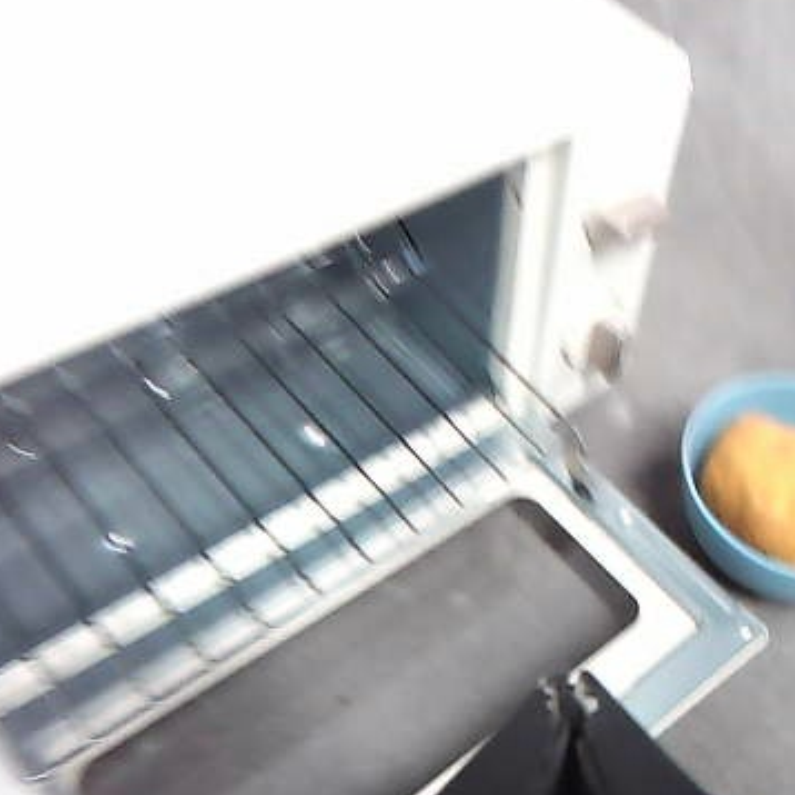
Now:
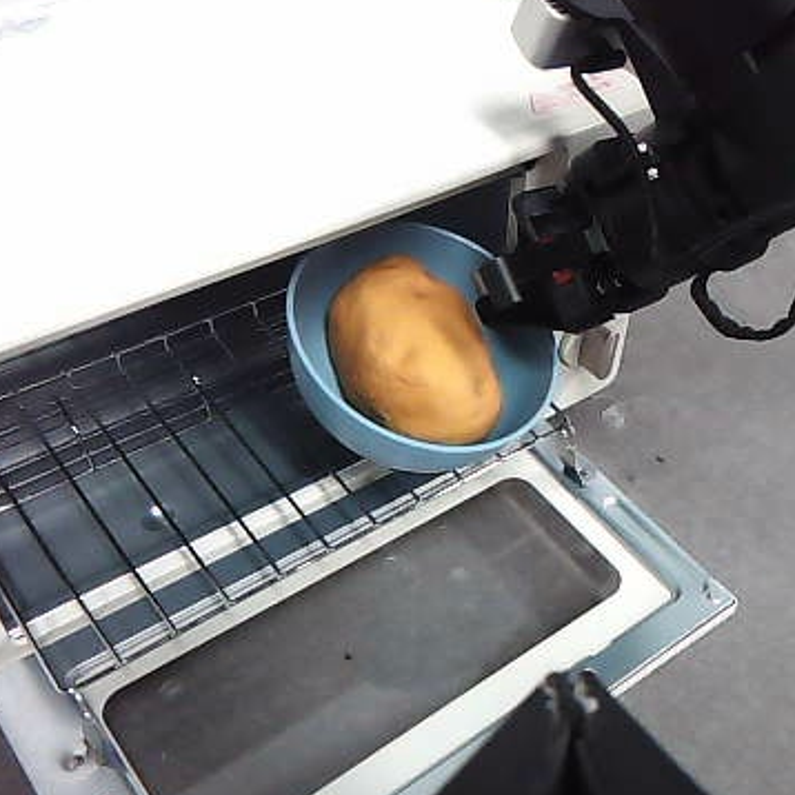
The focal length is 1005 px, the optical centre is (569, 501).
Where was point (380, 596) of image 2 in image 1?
[376, 633]
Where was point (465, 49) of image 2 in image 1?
[456, 22]
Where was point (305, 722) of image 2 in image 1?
[300, 785]
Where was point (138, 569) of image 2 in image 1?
[103, 618]
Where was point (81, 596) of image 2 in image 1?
[38, 652]
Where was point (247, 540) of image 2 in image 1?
[227, 582]
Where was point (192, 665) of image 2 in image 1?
[173, 727]
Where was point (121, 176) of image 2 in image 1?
[62, 194]
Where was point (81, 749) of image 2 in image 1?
out of view
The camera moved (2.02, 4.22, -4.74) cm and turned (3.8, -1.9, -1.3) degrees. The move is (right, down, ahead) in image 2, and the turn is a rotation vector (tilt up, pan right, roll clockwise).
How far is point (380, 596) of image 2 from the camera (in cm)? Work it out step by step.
In image 1: (376, 633)
Lens distortion: small
With the camera's turn undone = (376, 633) rotated by (-3.8, 1.9, 1.3) degrees = (405, 696)
Shift in y = 696 - 596 = 100 px
Pixels from centre = 696 - 501 = 195 px
Depth = (focal length × move down - pixels from centre × move ahead) / shift = (1005 × 4.22 - 195 × (-4.74)) / 100 = (4241.1 - (-924.3)) / 100 = 5165.4 / 100 = 51.7 cm
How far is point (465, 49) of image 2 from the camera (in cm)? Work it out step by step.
In image 1: (456, 22)
Lens distortion: small
With the camera's turn undone = (456, 22) rotated by (-3.8, 1.9, 1.3) degrees = (502, 101)
Shift in y = 101 - 49 = 52 px
Pixels from centre = 101 - 501 = -400 px
Depth = (focal length × move down - pixels from centre × move ahead) / shift = (1005 × 4.22 - (-400) × (-4.74)) / 52 = (4241.1 - 1896) / 52 = 2345.1 / 52 = 45.1 cm
